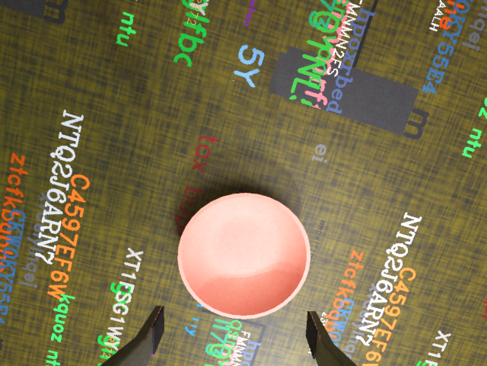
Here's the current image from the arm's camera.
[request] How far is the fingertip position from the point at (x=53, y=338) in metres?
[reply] approx. 0.201 m
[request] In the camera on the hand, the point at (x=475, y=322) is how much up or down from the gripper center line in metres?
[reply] 0.069 m down
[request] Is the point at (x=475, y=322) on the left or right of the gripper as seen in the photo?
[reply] right
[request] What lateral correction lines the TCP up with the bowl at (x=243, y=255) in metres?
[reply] 0.005 m right
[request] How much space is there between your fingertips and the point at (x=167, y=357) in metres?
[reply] approx. 0.146 m
